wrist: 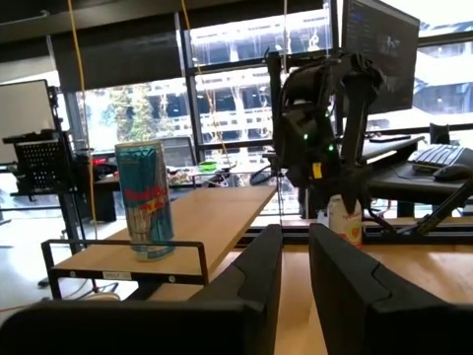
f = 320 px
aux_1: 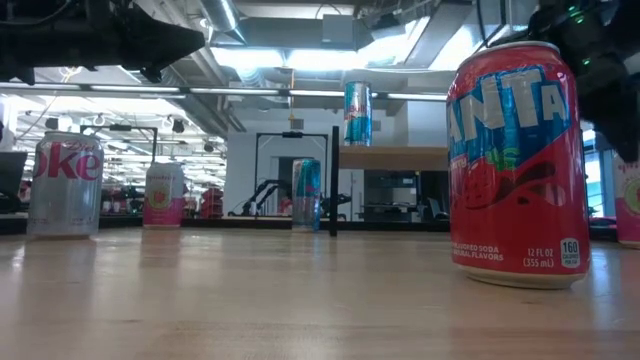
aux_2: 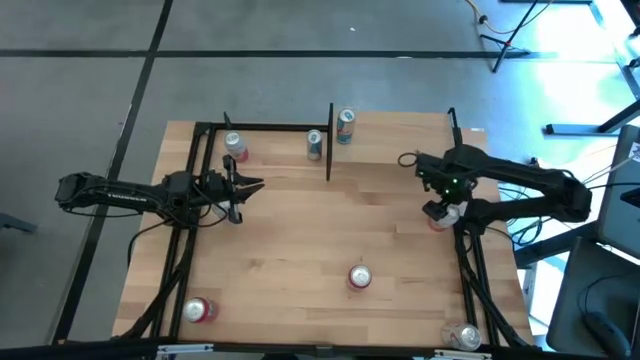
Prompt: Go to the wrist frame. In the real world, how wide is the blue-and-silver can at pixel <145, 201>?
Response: 49 mm or so.

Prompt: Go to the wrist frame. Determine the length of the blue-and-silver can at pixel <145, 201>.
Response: About 134 mm, I think.

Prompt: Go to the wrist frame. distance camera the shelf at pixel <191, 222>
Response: The camera is 494 mm from the shelf at pixel <191, 222>.

